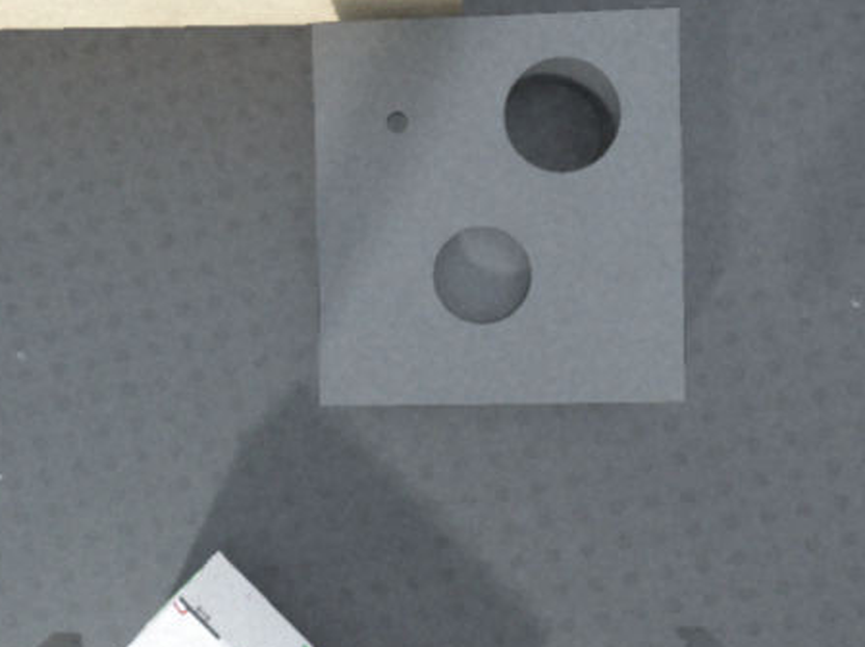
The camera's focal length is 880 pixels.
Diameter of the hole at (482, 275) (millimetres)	21mm
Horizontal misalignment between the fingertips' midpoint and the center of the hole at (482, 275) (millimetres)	74mm
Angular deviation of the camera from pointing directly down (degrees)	2 deg
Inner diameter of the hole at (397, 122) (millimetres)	5mm
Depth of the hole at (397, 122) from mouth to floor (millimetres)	3mm
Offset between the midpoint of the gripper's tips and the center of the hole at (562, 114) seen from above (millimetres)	111mm
